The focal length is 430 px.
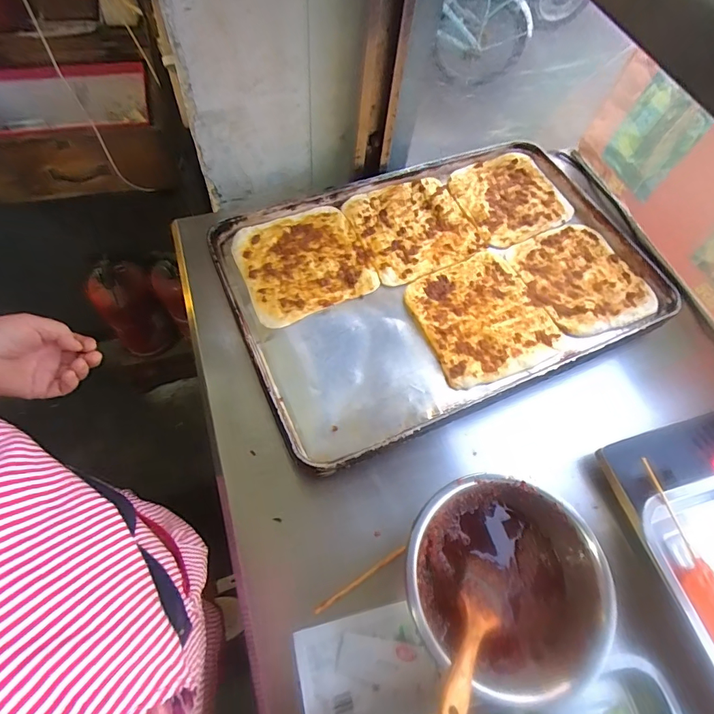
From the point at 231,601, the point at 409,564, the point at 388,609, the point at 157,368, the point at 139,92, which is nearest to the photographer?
the point at 409,564

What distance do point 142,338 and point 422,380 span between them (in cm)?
92.9

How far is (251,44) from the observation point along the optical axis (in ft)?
1.820

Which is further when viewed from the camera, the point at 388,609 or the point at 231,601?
the point at 231,601

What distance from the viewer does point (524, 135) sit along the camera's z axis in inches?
30.98

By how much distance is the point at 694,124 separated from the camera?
0.653m

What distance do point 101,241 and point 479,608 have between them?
106.3 cm

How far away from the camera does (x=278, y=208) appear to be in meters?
0.658

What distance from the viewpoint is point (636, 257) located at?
67.7cm

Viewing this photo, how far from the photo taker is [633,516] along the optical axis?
0.525 meters

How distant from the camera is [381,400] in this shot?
1.799 ft

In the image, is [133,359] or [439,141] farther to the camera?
[133,359]

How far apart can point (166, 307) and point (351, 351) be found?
2.396ft

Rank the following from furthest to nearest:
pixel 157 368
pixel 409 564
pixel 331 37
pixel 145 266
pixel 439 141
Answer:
pixel 157 368, pixel 145 266, pixel 439 141, pixel 331 37, pixel 409 564

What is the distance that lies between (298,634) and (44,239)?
100.8 cm

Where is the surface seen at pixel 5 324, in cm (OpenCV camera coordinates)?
(-33.6, -3.1, 41.1)

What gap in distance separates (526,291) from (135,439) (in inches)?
47.03

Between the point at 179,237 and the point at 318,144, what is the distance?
10.93 inches

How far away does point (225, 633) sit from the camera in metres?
1.143

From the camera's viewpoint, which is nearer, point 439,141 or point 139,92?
point 439,141

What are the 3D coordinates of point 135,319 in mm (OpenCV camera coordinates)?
(-588, -100, 1144)

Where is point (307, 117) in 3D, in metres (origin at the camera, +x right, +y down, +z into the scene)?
(-0.078, -0.379, 0.680)

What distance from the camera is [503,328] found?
59.9 cm
